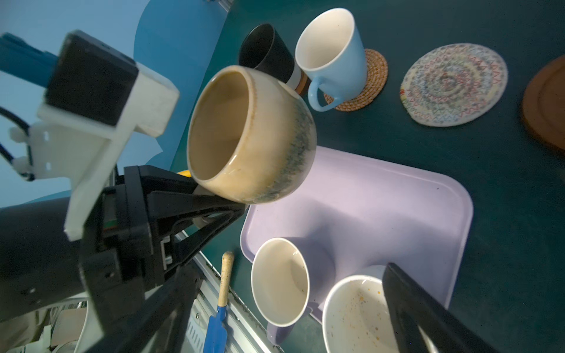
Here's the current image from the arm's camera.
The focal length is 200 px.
Operator: Compute the depth of the tan mug at [250, 134] in camera coordinates.
Robot: Depth: 0.122 meters.
Operator: what is distance between the spot at [251, 248] and the spot at [337, 103]
Robot: About 0.290 meters, straight-line.
Operator: Where along the depth axis is the lavender tray at [381, 199], counting from the camera?
Robot: Depth: 0.269 meters.
Operator: Which has the lower depth value, the spot at [275, 234] or the spot at [420, 140]?
Robot: The spot at [420, 140] is closer to the camera.
Operator: Does the free pale woven coaster at [453, 84] lie farther from the camera than the spot at [86, 186]? Return a boolean.
Robot: True
Operator: which one closer to camera, the spot at [251, 248] or the spot at [337, 103]?
Robot: The spot at [337, 103] is nearer the lens.
